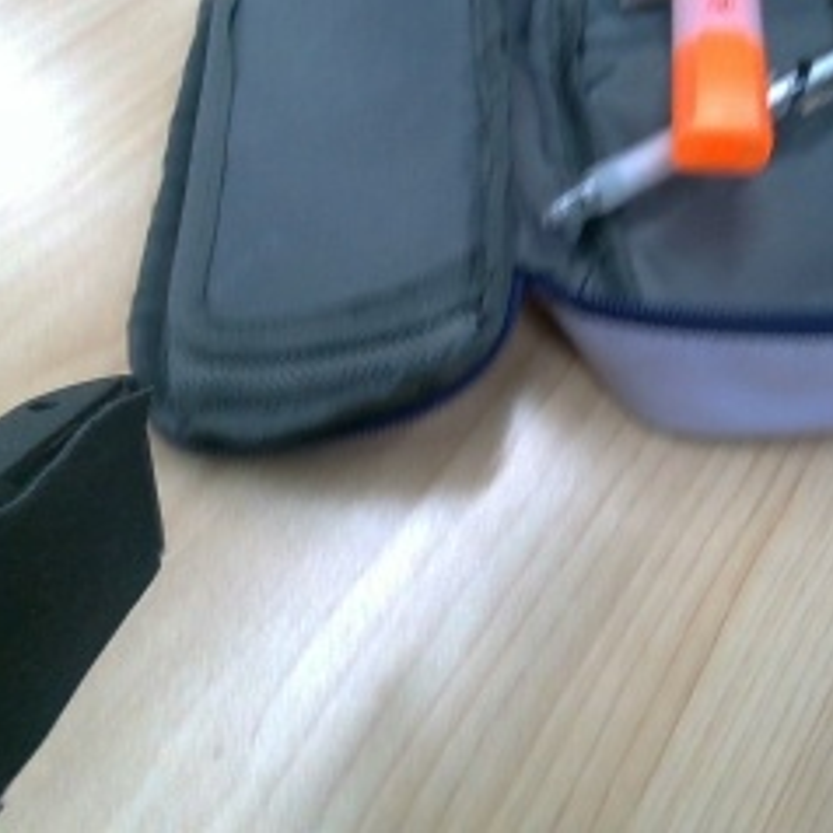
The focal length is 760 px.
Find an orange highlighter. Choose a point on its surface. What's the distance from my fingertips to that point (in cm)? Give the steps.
Where the fingertips would meet: pixel (550, 426), depth ≈ 11.2 cm
Orange highlighter: pixel (722, 113), depth ≈ 18.9 cm
Forward = object depth − fingertip depth = 18.9 − 11.2 = 7.7 cm
Right of the fingertips ≈ 5.0 cm
Down from the fingertips ≈ -7.7 cm
Straight-line distance = √(forward² + right² + down²) = √(7.7² + 5.0² + (-7.7)²) = 12.0 cm
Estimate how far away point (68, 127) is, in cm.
24.5
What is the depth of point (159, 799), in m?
0.16
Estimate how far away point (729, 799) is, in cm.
15.5
